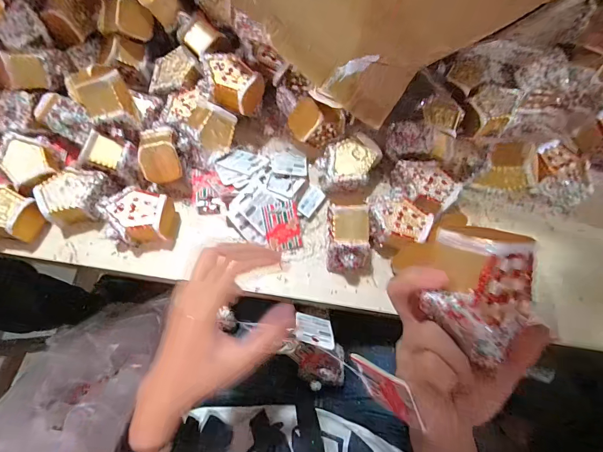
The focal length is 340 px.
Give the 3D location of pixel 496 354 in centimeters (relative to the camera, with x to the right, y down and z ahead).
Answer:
(12.1, 8.0, 22.0)

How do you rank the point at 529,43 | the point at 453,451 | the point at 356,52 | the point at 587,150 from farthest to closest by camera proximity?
the point at 529,43, the point at 587,150, the point at 356,52, the point at 453,451

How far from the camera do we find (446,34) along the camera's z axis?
0.368 m

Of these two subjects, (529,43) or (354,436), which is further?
(529,43)

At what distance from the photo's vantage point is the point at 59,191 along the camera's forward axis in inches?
15.64

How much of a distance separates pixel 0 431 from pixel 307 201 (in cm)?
71.1

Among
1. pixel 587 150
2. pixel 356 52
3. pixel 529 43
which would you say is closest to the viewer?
pixel 356 52

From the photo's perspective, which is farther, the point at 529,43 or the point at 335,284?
the point at 529,43

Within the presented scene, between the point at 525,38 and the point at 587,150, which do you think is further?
the point at 525,38

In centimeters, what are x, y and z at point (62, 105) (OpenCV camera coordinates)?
(-30.4, -15.3, 41.5)

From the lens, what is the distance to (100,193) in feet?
1.356

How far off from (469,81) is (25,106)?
2.027 ft

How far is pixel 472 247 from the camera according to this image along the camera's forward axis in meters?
0.208

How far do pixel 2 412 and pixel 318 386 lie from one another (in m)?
0.615

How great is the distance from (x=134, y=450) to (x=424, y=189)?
400 millimetres

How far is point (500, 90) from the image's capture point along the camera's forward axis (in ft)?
1.678

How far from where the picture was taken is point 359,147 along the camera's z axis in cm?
45.1

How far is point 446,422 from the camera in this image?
251mm

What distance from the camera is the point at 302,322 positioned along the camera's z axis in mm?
416

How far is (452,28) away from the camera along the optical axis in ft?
1.192

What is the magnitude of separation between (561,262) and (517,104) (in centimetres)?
22.7

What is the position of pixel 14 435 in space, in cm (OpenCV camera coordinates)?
(-53.8, 39.1, 60.9)

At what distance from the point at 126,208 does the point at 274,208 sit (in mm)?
177
